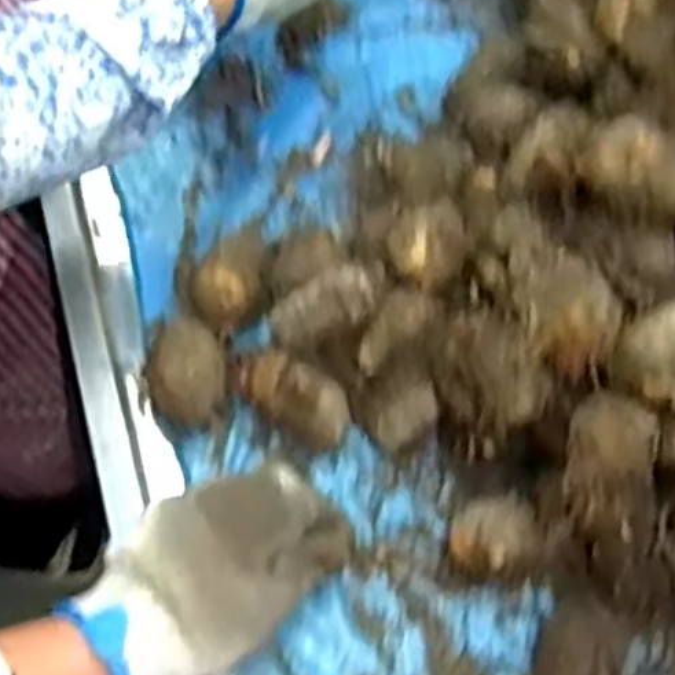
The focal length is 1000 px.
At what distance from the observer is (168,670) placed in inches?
17.67

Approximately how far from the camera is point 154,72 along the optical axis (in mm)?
484

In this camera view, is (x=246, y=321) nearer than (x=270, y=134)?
Yes

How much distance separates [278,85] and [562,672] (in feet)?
1.328

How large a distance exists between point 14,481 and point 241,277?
1.266ft

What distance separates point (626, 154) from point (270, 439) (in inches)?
9.66

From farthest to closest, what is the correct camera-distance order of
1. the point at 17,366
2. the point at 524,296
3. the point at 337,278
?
the point at 17,366, the point at 337,278, the point at 524,296

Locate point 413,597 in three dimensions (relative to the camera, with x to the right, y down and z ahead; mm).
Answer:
(40, 138, 529)

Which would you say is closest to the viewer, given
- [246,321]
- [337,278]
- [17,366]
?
[337,278]

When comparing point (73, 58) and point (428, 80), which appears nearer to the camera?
point (73, 58)

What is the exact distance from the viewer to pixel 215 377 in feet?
1.794

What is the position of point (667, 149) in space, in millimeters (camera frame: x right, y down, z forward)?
(144, -82, 436)

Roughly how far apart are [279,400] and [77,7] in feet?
0.728

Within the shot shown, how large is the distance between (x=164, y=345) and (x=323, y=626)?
6.78 inches

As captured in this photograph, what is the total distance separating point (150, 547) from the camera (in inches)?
18.60

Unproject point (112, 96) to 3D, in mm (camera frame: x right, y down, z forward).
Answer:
(-107, -114, 475)

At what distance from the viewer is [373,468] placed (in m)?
0.555

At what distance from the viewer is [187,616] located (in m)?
0.452

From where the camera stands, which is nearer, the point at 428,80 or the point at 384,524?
the point at 384,524

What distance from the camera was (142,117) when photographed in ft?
1.660

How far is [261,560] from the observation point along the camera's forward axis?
0.471 m

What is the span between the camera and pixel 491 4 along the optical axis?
27.76 inches

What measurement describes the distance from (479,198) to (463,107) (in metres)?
0.062
